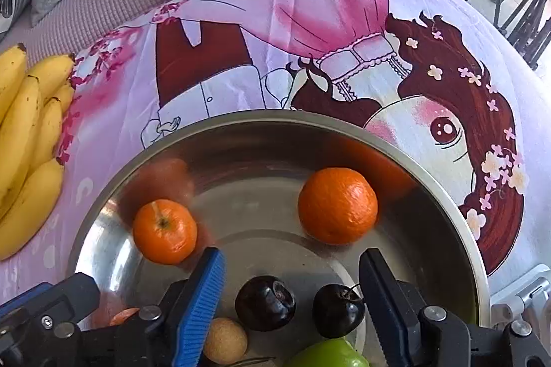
the tangerine at 337,205 est. width ... 4.4 cm
